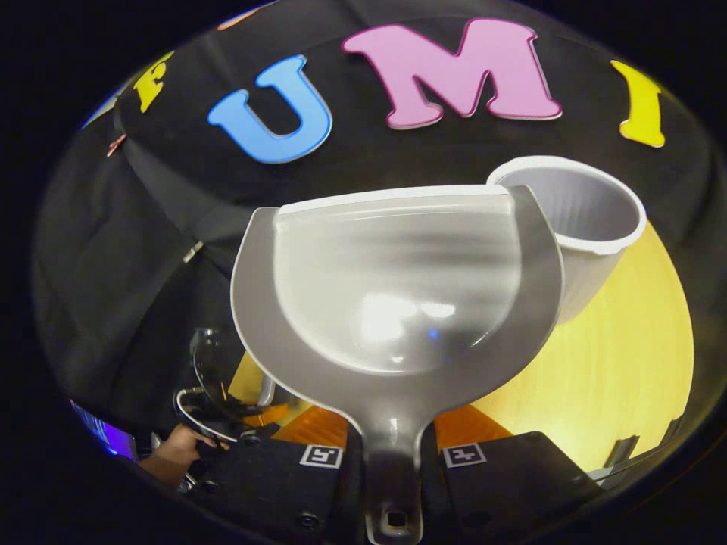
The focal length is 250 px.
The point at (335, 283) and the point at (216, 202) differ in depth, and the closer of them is the point at (335, 283).
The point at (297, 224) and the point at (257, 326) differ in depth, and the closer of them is the point at (257, 326).
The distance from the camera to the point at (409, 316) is 0.14 meters.
